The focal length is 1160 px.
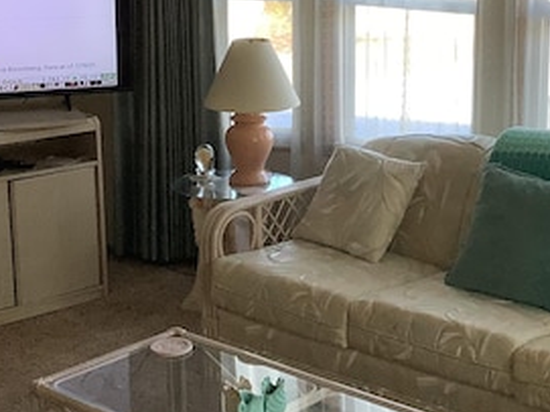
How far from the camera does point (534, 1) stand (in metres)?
4.14

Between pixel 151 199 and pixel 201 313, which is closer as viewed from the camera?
pixel 201 313

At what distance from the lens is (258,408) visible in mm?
2933

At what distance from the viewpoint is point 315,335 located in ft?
12.4

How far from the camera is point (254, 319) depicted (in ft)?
13.1

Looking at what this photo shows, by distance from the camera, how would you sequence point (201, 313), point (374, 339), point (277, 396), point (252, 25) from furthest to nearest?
1. point (252, 25)
2. point (201, 313)
3. point (374, 339)
4. point (277, 396)

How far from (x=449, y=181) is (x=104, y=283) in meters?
1.71

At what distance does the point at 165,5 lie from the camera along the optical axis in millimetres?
5033

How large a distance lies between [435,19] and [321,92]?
649 mm

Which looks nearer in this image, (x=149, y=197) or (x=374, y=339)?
(x=374, y=339)

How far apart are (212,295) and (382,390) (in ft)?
2.64

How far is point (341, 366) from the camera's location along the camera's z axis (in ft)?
12.2

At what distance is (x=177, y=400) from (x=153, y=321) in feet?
5.40

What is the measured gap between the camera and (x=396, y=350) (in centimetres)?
352

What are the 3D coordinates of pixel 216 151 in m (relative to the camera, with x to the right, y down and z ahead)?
(-0.26, -0.24, 5.13)

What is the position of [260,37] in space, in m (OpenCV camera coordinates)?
(-0.06, -0.72, 4.93)

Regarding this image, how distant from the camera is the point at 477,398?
11.0 feet

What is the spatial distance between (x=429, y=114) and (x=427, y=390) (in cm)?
143

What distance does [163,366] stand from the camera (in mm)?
3285

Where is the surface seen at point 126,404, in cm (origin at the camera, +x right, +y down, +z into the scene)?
(-38, 51, 304)

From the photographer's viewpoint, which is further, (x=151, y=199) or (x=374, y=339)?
(x=151, y=199)

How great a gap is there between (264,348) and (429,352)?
723 millimetres

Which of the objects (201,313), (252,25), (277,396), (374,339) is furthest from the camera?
(252,25)
